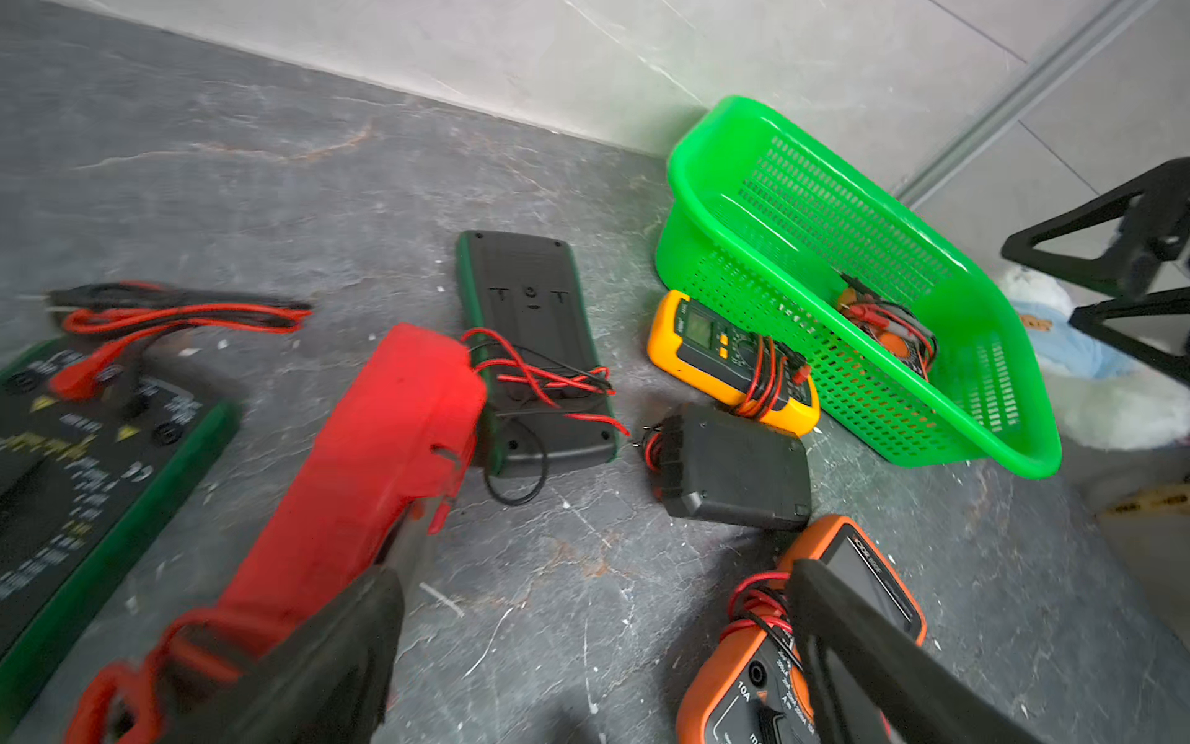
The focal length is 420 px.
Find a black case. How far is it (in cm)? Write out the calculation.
Position in the image: (733, 466)
Opposite edges: (728, 522), (743, 418)
Span in the image = sqrt((743 - 728)**2 + (522 - 418)**2) = 105 px
True span ~ 6.4 cm
Depth = focal length * true span / span in the image = 420 * 6.4 / 105 = 25.6 cm
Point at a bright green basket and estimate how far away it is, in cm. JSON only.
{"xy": [778, 218], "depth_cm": 49.9}
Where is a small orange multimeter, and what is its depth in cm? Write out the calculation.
Position in the image: (737, 365)
Opposite edges: (652, 324), (820, 409)
Span in the image = sqrt((820 - 652)**2 + (409 - 324)**2) = 188 px
True span ~ 14.3 cm
Depth = focal length * true span / span in the image = 420 * 14.3 / 188 = 31.9 cm
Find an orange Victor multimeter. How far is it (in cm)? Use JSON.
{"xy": [745, 704], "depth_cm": 20.3}
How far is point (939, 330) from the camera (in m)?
0.47
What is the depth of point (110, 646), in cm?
16.2
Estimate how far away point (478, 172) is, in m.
0.38
